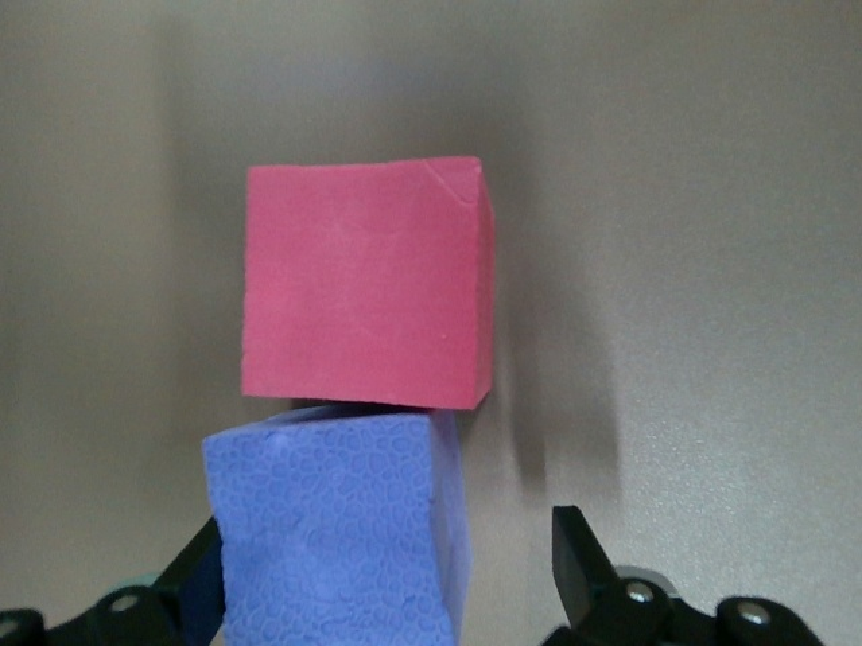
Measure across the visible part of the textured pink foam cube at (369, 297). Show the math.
Actual size ~ 5.6 cm
Edges: (366, 400), (373, 165)
Size in pixels = sqrt((373 - 366)**2 + (400 - 165)**2) = 235 px
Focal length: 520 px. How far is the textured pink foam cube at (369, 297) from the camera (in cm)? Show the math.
Distance from the camera = focal length * actual size / size in pixels = 520 * 5.6 / 235 = 12.4 cm
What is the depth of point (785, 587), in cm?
15.9
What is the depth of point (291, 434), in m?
0.126
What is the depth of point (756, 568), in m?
0.160
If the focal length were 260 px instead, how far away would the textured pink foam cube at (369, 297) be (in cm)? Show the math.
Distance from the camera = focal length * actual size / size in pixels = 260 * 5.6 / 235 = 6.2 cm
